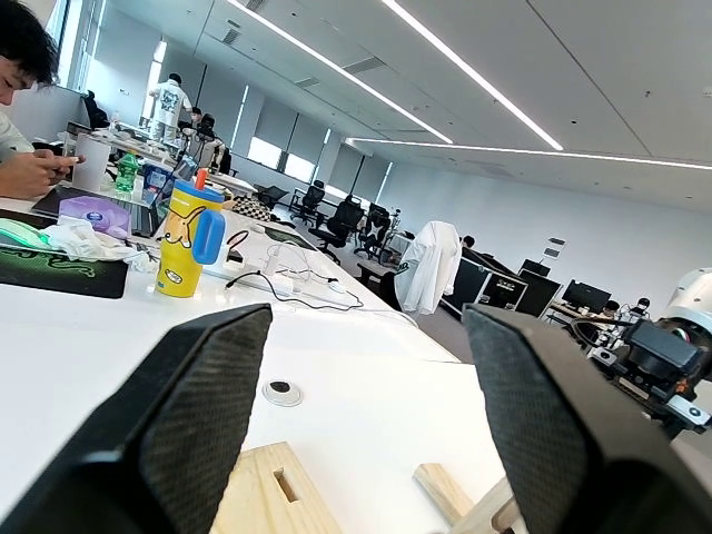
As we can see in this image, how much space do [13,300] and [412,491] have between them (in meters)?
0.581

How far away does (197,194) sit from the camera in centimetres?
59.5

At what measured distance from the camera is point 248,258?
107.4cm

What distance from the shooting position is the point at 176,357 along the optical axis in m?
0.063

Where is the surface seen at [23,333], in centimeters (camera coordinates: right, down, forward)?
(-41.0, 5.0, 40.3)

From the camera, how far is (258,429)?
39.7 centimetres

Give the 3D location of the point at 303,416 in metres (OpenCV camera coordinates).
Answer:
(-0.080, 0.167, 0.450)

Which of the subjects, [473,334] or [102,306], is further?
[102,306]

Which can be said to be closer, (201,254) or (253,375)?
(253,375)

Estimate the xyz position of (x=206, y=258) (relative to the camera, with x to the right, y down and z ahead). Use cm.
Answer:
(-28.5, -6.0, 61.2)

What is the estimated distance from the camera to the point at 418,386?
2.195 ft

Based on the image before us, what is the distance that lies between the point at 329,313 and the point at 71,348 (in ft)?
1.781

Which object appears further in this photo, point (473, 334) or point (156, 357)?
point (473, 334)

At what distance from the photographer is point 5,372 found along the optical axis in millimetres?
338

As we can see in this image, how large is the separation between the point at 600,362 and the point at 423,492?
0.874 ft

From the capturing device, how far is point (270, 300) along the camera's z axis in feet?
2.648

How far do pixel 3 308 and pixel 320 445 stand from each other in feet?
1.463

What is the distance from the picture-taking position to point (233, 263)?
0.891 m

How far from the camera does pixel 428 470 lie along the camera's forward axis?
1.362ft

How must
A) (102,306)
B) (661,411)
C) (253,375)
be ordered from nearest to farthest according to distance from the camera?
(253,375) → (661,411) → (102,306)

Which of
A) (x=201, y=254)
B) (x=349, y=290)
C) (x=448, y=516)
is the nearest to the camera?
(x=448, y=516)

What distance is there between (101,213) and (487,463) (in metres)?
0.885

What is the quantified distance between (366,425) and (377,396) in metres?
0.090
